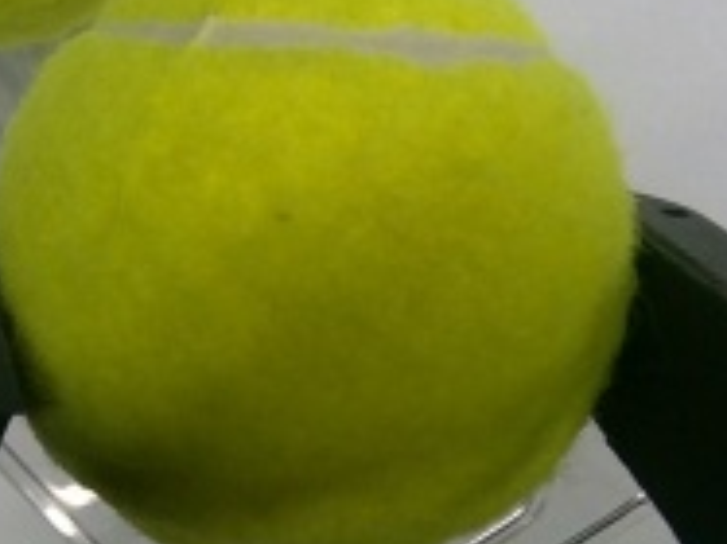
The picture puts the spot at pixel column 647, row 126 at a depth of 22.0 cm.
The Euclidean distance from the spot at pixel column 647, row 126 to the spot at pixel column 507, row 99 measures 15.5 cm.
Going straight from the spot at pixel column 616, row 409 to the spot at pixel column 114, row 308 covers 6.2 cm.
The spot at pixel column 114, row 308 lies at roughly 7.4 cm from the camera.
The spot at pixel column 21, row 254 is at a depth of 8.0 cm.
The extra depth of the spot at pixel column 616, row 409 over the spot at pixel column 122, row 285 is 3.2 cm.
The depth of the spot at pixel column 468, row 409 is 7.9 cm.
